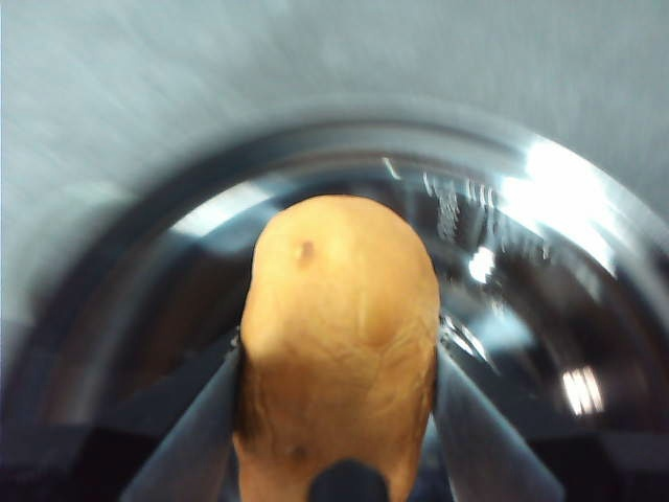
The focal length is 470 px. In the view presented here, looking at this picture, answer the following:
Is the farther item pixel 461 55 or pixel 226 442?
pixel 461 55

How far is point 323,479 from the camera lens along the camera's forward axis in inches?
3.70

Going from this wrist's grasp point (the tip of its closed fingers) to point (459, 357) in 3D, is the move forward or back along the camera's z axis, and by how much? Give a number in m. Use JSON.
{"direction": "back", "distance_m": 0.020}

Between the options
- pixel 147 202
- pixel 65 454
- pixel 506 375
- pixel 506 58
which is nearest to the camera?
pixel 65 454

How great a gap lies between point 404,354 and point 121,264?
130mm

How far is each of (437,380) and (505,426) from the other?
3.3 cm

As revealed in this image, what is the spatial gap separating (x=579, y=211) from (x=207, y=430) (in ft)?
0.46

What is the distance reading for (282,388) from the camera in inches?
3.91

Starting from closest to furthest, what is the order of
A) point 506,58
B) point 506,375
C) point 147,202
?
1. point 147,202
2. point 506,375
3. point 506,58

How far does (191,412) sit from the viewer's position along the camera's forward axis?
0.295 feet

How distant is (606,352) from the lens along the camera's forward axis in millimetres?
173

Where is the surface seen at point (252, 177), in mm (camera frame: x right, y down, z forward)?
(-37, -30, 193)

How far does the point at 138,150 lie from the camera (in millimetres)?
363

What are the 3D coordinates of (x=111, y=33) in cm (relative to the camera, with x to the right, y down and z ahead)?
(-20.3, -18.9, 41.5)

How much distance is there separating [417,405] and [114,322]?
130 millimetres

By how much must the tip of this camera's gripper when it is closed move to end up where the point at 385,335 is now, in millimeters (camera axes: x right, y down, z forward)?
(9, -8, -35)

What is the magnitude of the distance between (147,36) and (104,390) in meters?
0.34

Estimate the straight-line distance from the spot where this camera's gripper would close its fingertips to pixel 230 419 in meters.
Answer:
0.04

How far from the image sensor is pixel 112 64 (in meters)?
0.40

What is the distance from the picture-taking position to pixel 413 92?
341 mm

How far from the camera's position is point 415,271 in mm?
109

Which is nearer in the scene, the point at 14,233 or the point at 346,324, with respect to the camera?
the point at 346,324

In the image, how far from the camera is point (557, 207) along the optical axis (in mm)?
171

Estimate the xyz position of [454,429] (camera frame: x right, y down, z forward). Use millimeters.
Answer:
(26, 42, 110)

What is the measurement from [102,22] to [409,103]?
291mm

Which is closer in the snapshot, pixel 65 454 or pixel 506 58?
pixel 65 454

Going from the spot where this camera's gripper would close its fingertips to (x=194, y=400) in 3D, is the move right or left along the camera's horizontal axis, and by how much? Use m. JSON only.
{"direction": "left", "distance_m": 0.028}
